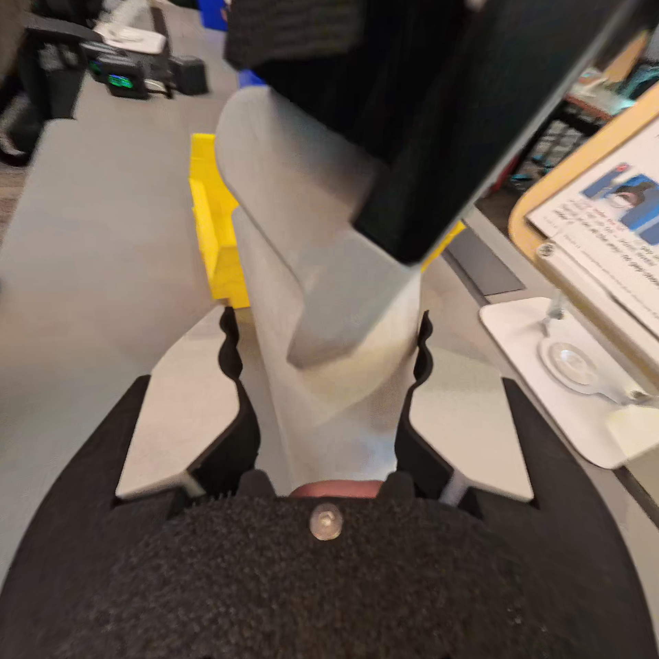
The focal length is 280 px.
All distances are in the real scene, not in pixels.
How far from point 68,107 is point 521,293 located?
4.080 ft

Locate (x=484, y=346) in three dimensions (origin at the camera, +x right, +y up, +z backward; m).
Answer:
(0.205, -0.022, -0.367)

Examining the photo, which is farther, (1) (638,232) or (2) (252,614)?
(1) (638,232)

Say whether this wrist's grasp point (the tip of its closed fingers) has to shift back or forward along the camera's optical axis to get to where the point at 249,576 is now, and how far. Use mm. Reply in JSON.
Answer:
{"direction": "back", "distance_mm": 100}

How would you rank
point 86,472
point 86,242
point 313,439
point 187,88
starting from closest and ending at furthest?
point 86,472 → point 313,439 → point 86,242 → point 187,88

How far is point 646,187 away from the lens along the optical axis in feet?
0.798

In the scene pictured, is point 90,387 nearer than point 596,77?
Yes

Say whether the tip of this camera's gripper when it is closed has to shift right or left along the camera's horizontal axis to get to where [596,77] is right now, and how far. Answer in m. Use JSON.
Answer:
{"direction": "right", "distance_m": 1.754}

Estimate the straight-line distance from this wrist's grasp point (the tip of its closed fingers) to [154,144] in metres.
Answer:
0.585

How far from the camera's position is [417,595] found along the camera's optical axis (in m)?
0.041

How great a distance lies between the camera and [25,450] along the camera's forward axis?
8.35 inches

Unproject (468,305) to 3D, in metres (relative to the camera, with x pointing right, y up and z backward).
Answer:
(0.206, 0.036, -0.408)

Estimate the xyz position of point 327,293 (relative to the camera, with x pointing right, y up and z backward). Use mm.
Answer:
(0, 8, -63)

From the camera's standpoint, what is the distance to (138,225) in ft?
1.227

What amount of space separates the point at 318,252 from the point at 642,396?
467mm

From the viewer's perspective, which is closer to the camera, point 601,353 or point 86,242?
point 86,242

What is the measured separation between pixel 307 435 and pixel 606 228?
13.07 inches

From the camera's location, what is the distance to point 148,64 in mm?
740

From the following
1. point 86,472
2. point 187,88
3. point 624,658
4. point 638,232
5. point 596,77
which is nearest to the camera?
point 624,658

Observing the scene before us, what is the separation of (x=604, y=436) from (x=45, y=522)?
460 millimetres

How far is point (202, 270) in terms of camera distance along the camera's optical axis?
35.0cm

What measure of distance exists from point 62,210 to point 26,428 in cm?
29.5

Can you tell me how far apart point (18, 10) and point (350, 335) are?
16.29 inches

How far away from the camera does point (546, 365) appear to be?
1.170 feet

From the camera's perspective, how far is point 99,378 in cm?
25.2

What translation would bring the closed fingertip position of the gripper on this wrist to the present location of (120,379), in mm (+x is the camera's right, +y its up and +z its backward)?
(-192, -56, -112)

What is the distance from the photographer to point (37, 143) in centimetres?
78.5
